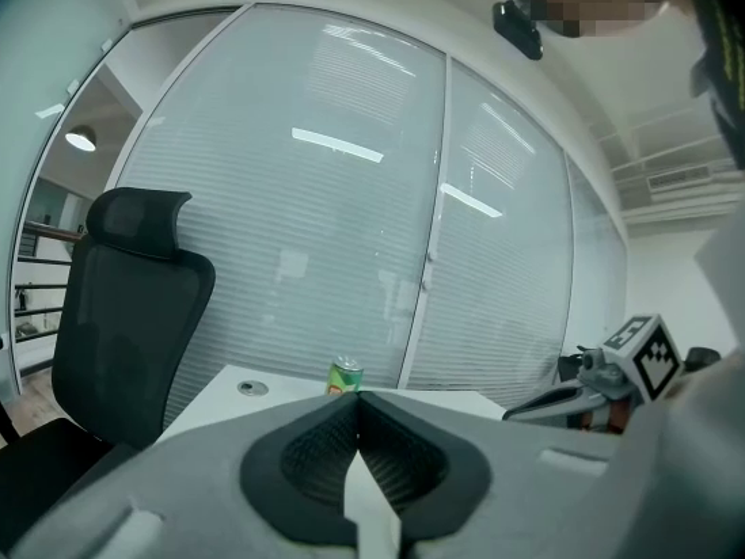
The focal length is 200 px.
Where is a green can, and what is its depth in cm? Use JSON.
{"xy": [346, 375], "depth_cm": 36.6}
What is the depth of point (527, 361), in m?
0.823
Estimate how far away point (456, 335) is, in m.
0.686
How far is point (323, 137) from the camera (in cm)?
54.2
